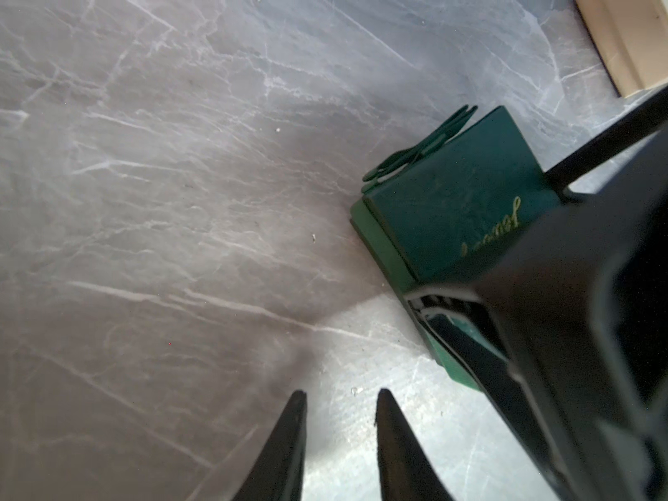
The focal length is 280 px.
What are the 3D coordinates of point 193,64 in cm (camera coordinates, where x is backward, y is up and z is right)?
(-13.4, 8.3, -6.6)

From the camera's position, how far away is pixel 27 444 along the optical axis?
10.3cm

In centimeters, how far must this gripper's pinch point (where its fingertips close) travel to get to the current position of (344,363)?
3.5

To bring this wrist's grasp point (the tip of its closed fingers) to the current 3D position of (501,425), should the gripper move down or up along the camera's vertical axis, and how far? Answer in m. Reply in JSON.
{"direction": "down", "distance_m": 0.036}

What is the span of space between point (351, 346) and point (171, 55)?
0.153 meters

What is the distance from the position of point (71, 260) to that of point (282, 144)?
0.316 feet

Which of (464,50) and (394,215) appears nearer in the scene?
(394,215)

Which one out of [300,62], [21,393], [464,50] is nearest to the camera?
[21,393]

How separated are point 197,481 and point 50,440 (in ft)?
0.173

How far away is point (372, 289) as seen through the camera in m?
0.139

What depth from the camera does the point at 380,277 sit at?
0.141m

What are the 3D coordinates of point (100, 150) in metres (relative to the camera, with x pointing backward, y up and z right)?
(-0.120, 0.039, -0.097)

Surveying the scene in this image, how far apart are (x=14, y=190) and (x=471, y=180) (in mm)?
182

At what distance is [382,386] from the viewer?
0.438 feet

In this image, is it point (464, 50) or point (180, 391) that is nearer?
point (180, 391)

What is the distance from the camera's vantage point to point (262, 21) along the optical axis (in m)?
0.145

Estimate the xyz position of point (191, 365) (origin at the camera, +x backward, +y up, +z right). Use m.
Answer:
(-0.118, -0.044, -0.058)

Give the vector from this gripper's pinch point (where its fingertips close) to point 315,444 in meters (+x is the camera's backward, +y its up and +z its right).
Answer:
(-0.028, -0.030, -0.011)

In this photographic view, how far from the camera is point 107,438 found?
109 millimetres

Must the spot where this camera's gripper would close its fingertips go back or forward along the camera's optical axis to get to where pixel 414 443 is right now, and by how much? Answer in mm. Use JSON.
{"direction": "back", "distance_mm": 26}

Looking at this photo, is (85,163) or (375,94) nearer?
(85,163)

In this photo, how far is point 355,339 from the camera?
0.134m

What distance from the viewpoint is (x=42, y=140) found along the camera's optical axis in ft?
0.382

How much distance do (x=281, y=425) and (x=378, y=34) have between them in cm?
18.5

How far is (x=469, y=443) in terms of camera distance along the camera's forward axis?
14.0 centimetres

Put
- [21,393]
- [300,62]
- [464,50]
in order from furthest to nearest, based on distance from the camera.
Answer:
[464,50] → [300,62] → [21,393]

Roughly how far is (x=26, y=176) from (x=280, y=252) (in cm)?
10.1
